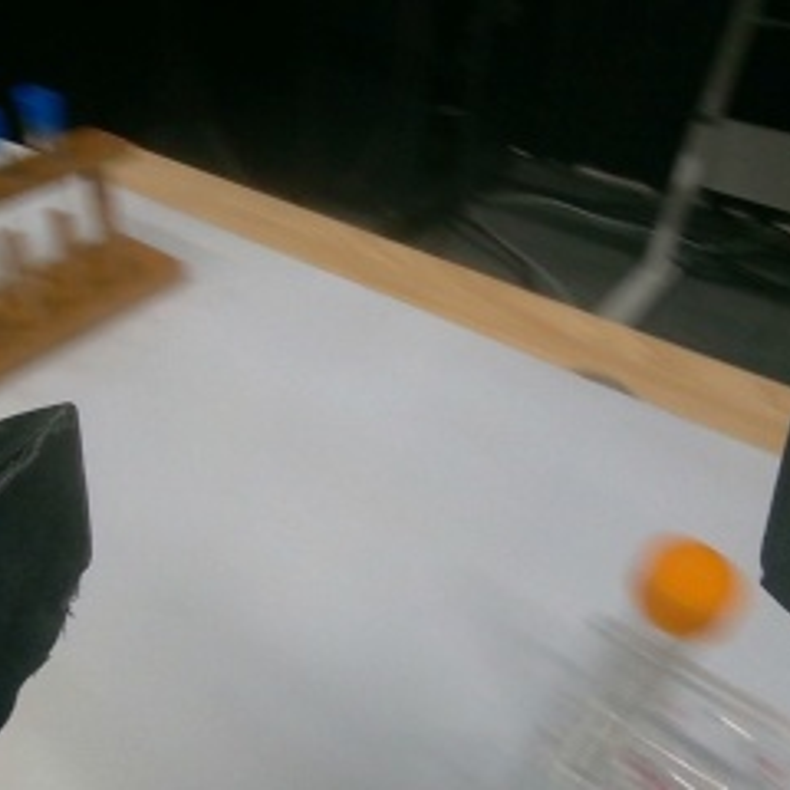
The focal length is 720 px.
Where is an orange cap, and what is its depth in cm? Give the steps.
Position in the image: (689, 590)
Opposite edges: (650, 621), (718, 553)
Span in the image = sqrt((718 - 650)**2 + (621 - 553)**2) = 96 px
Physical span ~ 2.2 cm
Depth = focal length * physical span / span in the image = 720 * 2.2 / 96 = 16.5 cm
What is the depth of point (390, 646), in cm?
27.4
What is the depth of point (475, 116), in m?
1.66
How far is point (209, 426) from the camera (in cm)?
36.4
